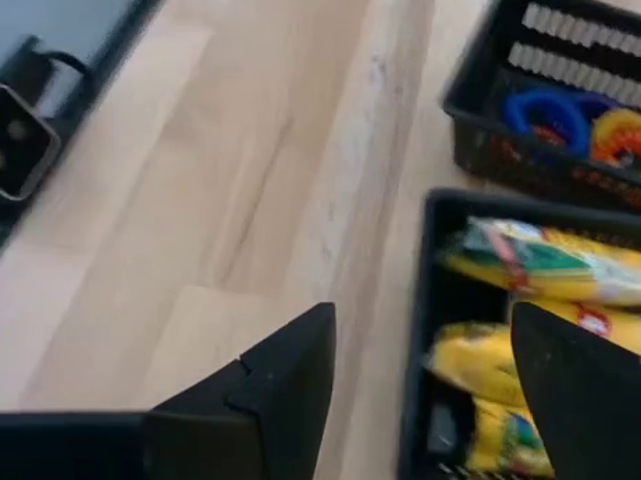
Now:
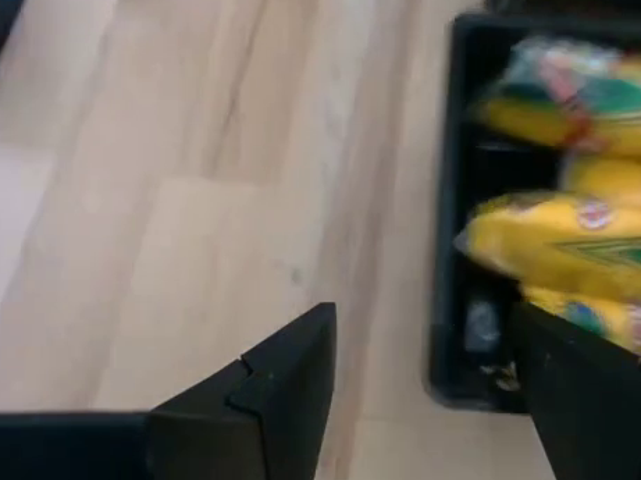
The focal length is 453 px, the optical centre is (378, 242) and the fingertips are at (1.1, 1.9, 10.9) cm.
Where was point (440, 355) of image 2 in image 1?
[408, 455]
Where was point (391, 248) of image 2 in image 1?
[369, 356]
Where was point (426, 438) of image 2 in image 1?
out of view
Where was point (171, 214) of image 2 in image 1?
[187, 317]
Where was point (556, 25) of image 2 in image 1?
[502, 200]
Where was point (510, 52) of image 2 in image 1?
[468, 220]
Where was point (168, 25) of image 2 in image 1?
[201, 158]
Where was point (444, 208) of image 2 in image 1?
[417, 326]
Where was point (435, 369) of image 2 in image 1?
[403, 466]
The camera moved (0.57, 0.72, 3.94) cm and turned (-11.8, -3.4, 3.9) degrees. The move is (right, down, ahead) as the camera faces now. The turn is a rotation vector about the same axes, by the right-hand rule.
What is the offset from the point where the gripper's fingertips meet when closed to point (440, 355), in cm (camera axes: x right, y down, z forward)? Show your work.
Same point in image 1: (408, 455)
Lens distortion: small
Corrected for the turn = (408, 455) rotated by (11.8, 3.4, -3.9) degrees = (443, 348)
Disparity in y = 348 - 355 = -7 px, too small to triangulate
Estimated depth ≈ 10.9 cm
Right of the camera = (x - centre x) * depth / focal length = (440 - 378) * 10.9 / 453 = 1.5 cm
Down from the camera = (y - centre y) * depth / focal length = (355 - 242) * 10.9 / 453 = 2.7 cm
From the fingertips = (right, down, depth) - fingertips = (1.5, 2.7, 10.9) - (1.1, 1.9, 10.9) = (0.4, 0.8, 0.0) cm
Would the fingertips close on that exact spot? yes
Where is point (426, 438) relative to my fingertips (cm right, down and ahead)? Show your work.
Same point in image 1: out of view, so can't triangulate
Estimated depth ≈ 15.4 cm
Right of the camera = (x - centre x) * depth / focal length = (426 - 378) * 15.4 / 453 = 1.6 cm
Down from the camera = (y - centre y) * depth / focal length = (438 - 242) * 15.4 / 453 = 6.7 cm
From the fingertips = (right, down, depth) - fingertips = (1.6, 6.7, 15.4) - (1.1, 1.9, 10.9) = (0.5, 4.8, 4.5) cm
Would the fingertips close on that exact spot? no
